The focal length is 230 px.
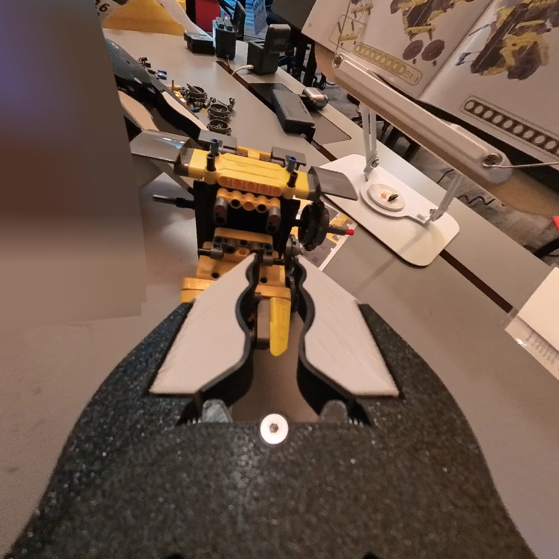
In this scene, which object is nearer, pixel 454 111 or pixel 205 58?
pixel 454 111

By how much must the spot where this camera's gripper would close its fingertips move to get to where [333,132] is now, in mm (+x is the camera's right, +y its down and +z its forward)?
(112, -289, 331)

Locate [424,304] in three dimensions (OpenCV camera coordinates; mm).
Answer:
(171, 29, 277)

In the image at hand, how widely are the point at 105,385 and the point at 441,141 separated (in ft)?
0.92

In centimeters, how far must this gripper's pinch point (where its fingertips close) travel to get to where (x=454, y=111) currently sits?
20.2

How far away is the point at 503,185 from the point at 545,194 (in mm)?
27

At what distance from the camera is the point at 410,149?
1.71 meters

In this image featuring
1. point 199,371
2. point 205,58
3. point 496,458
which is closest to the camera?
point 199,371

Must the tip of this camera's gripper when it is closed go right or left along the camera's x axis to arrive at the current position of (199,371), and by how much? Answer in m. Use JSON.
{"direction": "left", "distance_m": 0.023}

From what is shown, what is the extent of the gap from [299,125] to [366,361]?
47.9cm

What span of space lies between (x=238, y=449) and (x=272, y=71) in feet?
2.53

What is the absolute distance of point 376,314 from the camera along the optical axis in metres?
0.09

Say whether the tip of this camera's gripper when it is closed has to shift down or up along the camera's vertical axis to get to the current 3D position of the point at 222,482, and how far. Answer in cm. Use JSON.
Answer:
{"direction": "down", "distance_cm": 5.3}

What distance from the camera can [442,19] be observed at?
19.9 centimetres

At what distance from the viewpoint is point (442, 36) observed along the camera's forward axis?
0.20m

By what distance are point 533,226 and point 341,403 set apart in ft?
9.60

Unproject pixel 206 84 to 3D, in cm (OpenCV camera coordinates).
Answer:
(-14.9, -39.9, 48.0)

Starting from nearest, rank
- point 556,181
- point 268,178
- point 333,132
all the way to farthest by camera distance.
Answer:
1. point 268,178
2. point 556,181
3. point 333,132

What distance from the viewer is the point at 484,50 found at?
0.18m

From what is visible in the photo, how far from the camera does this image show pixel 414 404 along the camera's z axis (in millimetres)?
61

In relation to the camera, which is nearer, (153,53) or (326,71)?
(326,71)

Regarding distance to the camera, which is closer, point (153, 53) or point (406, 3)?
point (406, 3)

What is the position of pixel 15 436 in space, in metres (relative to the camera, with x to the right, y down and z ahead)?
(-0.163, 0.097, 0.145)

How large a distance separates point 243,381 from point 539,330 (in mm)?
401

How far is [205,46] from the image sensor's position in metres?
0.56

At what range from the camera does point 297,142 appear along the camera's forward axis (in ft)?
1.41

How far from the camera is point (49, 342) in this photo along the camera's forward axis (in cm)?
17.6
